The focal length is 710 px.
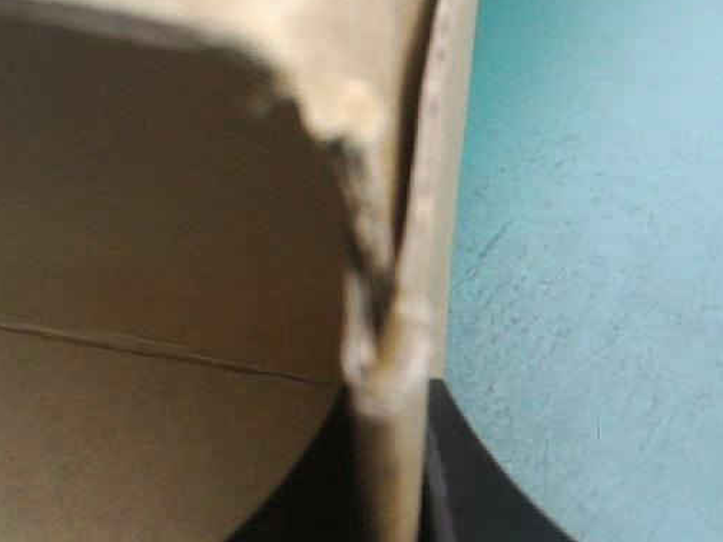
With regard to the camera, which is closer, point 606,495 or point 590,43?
point 606,495

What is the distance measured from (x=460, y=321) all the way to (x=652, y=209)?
0.129m

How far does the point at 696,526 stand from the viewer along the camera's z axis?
12.82 inches

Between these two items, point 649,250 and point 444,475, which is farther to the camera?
point 649,250

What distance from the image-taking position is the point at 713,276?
1.232ft

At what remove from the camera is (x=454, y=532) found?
0.252 ft

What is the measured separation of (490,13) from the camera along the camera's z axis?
0.462 metres

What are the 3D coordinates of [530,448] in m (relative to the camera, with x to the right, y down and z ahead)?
(0.082, 0.086, 0.345)

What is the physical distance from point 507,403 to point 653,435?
7.0 cm

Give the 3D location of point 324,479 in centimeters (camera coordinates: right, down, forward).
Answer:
(-0.5, 2.5, 8.8)

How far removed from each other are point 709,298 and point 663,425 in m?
0.075

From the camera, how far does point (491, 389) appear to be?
0.358m

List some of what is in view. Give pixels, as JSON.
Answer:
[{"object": "box", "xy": [142, 366]}]

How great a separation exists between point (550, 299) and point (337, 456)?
0.301m

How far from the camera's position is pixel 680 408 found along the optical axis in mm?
348

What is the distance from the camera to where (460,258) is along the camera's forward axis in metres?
0.389

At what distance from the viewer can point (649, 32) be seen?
1.473 feet

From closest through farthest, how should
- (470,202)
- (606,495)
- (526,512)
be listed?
(526,512) → (606,495) → (470,202)
